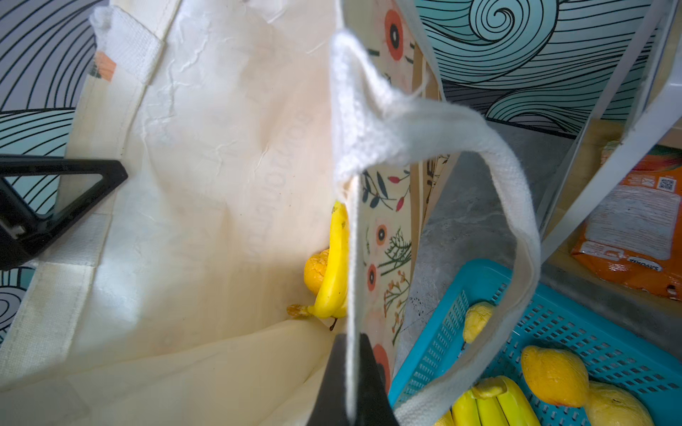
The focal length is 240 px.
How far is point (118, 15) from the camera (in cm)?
16.6
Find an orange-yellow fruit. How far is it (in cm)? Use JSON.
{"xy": [316, 265], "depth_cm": 30.8}
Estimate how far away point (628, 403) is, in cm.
26.0
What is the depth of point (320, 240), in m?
0.326
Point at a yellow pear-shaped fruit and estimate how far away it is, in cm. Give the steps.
Location: (479, 312)
Edge pixels: (463, 337), (486, 301)
Span in the image = √((486 − 463)² + (337 − 301)²) = 43 px
Real span ≈ 5.9 cm
Distance from the camera = focal length × real span ÷ span in the image = 240 × 5.9 ÷ 43 = 32.9 cm
